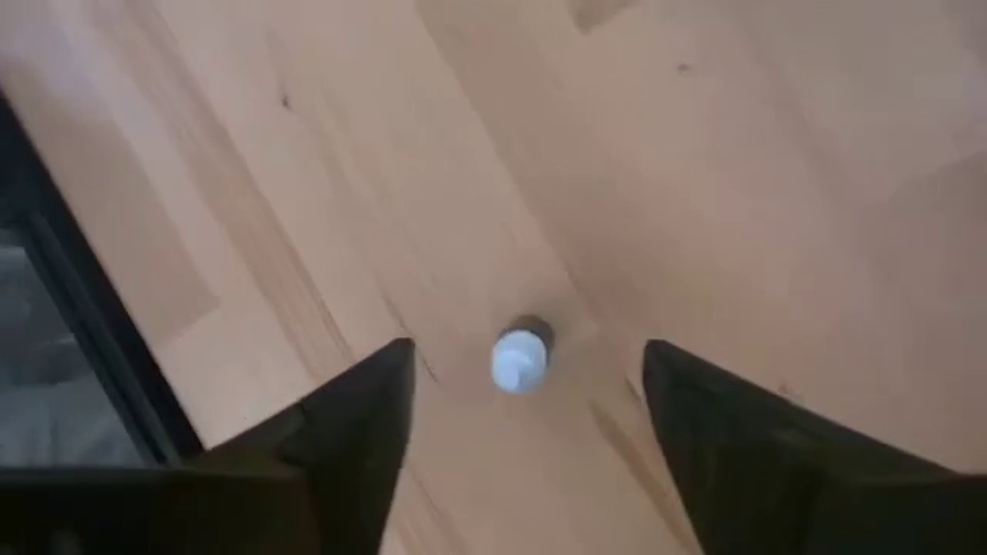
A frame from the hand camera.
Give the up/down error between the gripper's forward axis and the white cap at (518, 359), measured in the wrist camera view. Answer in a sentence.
Measured in the wrist cam image, the white cap at (518, 359)'s vertical distance from the end effector's aim line is 0.024m down.

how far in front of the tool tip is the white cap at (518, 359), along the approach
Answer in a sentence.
Along the tool axis, the white cap at (518, 359) sits beyond the tool tip by 0.041m.

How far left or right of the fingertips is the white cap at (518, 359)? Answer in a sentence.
To line the gripper up with the white cap at (518, 359), it needs to move 0.002m to the left.

